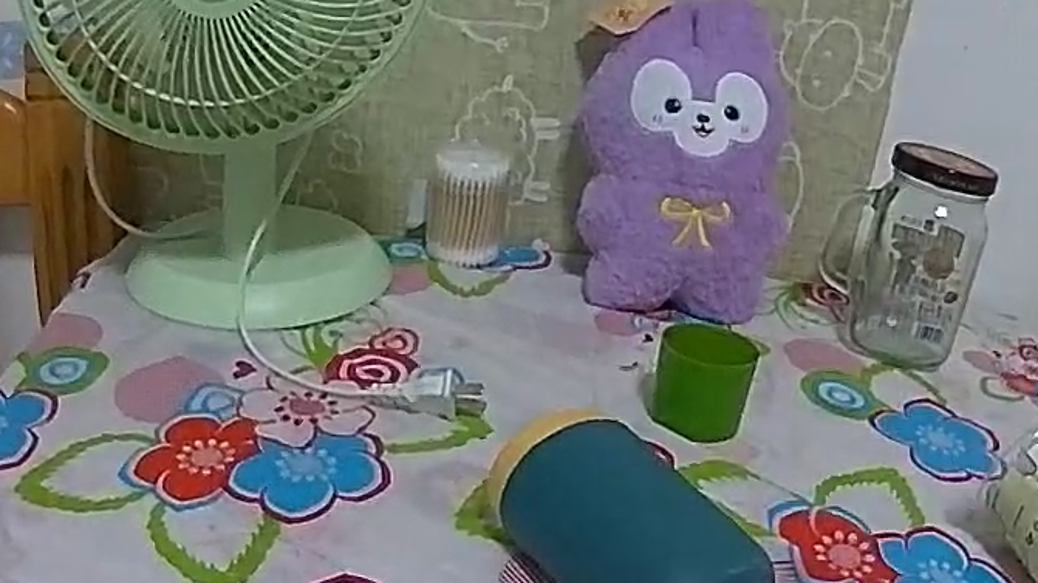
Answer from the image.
Asked which side of the green desk fan the yellow lid is on, which answer would be the truth, left or right? Right.
If the purple plush toy were pushed to the left in the image, would it end up nearer the photo's centre? Yes.
If this photo were flipped top-to-bottom, would the yellow lid appear to the right or left of the green desk fan? Right.
Cropping in from just one edge, from which edge, bottom or top, would the yellow lid survive longer than the green desk fan? Top.
In image coordinates where y increases downward, which object has the smaller y value: the purple plush toy or the yellow lid? The purple plush toy.
